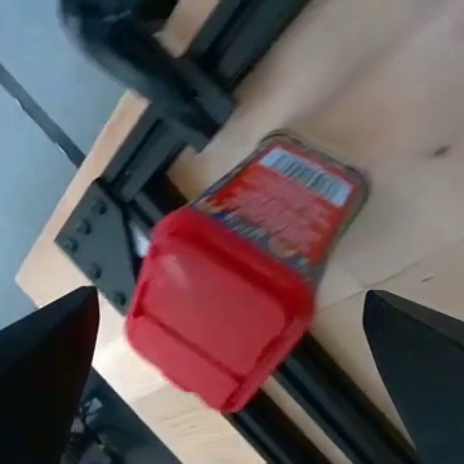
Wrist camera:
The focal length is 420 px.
### Not the length, the width: how wide is the red spice container at (244, 290)?
0.044 m

### Figure out the length of the red spice container at (244, 290).
0.097 m

